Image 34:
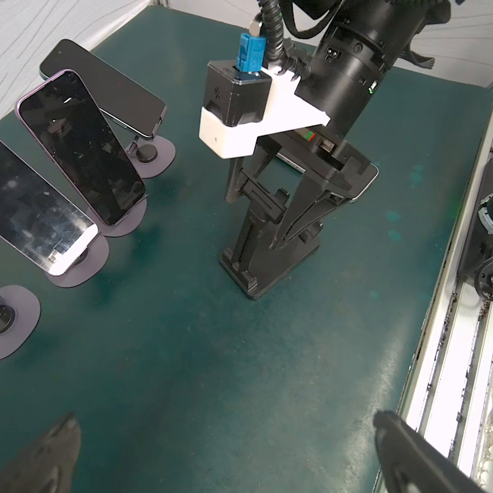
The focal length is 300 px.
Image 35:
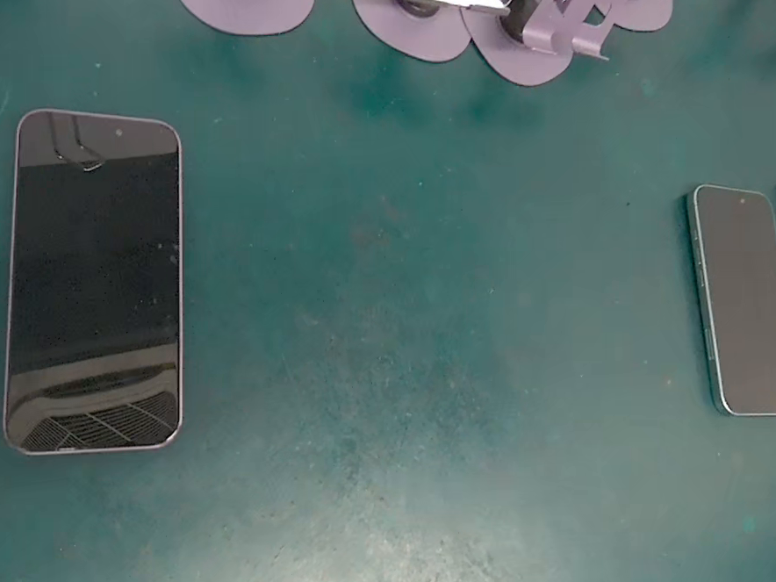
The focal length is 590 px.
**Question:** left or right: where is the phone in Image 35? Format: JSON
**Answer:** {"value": "left"}

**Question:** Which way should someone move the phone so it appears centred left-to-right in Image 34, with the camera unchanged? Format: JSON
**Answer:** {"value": "right"}

